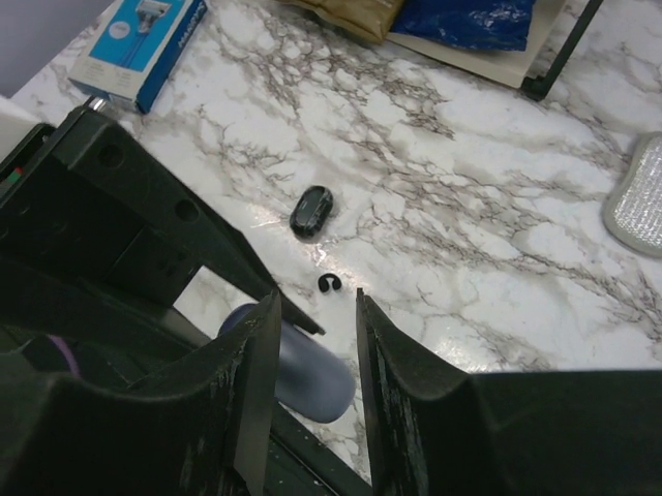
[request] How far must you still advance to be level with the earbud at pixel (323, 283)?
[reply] Looks like 7.5 in.
